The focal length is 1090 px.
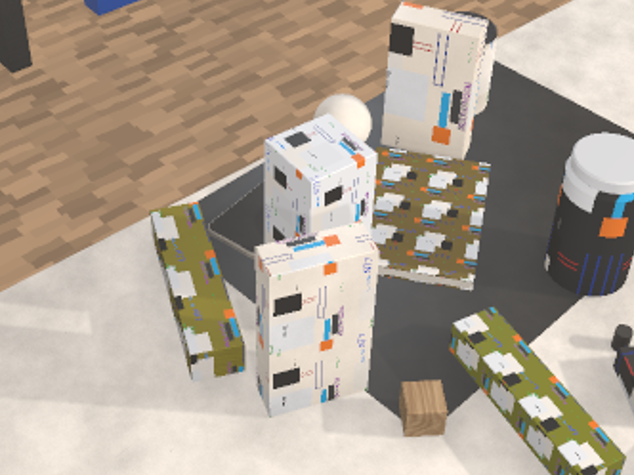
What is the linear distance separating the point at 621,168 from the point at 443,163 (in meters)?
0.258

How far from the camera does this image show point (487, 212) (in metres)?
1.182

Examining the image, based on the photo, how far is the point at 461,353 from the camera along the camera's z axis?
3.342 ft

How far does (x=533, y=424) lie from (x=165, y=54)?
2125 millimetres

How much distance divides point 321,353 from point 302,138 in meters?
0.188

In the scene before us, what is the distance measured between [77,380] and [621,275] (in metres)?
0.531

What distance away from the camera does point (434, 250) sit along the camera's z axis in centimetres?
111.7

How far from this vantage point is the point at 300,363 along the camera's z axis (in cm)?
94.0

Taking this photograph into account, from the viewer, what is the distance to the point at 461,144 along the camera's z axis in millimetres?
1220

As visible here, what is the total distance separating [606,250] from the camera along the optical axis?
104.3 cm

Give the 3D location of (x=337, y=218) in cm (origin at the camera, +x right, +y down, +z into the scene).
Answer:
(1.8, -1.7, 96.6)

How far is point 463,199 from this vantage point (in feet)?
3.859

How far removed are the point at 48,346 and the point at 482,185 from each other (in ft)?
1.600

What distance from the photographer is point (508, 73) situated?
4.518 ft

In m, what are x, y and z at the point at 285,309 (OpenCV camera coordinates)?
(-0.025, 0.058, 0.887)

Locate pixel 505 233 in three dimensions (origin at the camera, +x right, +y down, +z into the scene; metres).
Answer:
(0.200, -0.004, 1.158)

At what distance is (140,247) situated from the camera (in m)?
1.129
